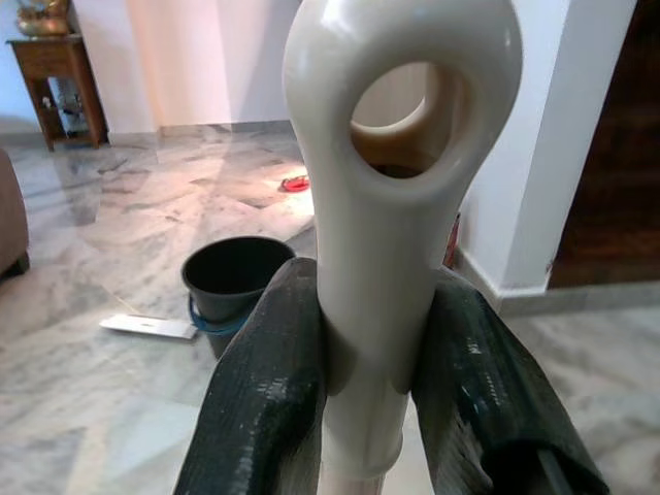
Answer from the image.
Distance of the point at x=376, y=293 from the lens?
(A) 210 mm
(B) 66 mm
(C) 118 mm
(B) 66 mm

How far is the point at x=46, y=473 from where the picture was taken?
(A) 2526 mm
(B) 903 mm
(C) 1511 mm
(B) 903 mm

Estimate depth: the point at x=421, y=272.
(A) 40 mm
(B) 67 mm
(B) 67 mm

